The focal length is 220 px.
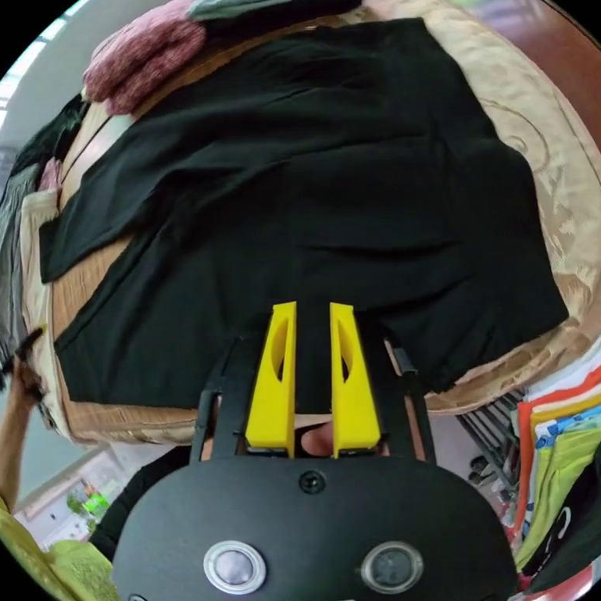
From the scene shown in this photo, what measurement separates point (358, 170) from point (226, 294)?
0.194 metres

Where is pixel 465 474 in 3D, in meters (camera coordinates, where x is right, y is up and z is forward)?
(0.798, -0.839, 0.648)

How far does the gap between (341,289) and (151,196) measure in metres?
0.279

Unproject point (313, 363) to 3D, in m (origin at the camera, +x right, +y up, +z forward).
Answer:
(0.013, -0.064, 0.215)

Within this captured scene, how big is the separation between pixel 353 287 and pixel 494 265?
0.146 metres

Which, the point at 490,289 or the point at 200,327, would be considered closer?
the point at 490,289

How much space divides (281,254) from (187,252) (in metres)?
0.123

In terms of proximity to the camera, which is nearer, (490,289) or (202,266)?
(490,289)

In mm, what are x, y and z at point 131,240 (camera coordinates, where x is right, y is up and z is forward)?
(-257, 95, 272)

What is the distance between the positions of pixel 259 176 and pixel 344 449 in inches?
9.88

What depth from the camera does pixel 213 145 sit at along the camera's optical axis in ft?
0.747

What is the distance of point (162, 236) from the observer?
256mm

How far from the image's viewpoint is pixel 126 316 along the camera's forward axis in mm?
284

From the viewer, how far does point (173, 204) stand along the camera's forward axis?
0.244 m

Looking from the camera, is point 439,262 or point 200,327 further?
point 200,327

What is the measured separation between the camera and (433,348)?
0.174 meters

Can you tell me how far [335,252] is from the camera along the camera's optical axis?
0.699ft

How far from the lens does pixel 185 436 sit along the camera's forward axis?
0.279 m

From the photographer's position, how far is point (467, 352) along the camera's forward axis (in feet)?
0.534

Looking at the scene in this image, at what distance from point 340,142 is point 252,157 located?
0.099 meters

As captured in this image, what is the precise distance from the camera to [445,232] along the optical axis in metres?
0.177
